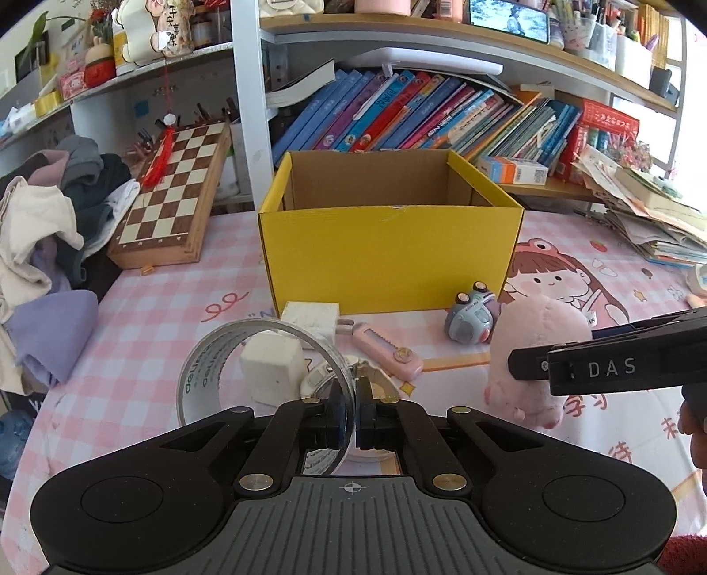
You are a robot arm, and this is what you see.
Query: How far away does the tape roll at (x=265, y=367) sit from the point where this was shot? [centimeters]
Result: 22.5
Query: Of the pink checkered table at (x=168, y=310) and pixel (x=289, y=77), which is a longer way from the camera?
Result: pixel (x=289, y=77)
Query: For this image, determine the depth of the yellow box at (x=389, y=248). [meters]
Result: 0.285
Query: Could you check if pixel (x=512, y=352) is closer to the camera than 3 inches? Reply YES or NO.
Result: NO.
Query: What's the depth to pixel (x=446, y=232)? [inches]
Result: 10.9
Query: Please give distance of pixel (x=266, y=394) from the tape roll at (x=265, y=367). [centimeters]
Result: 3.2
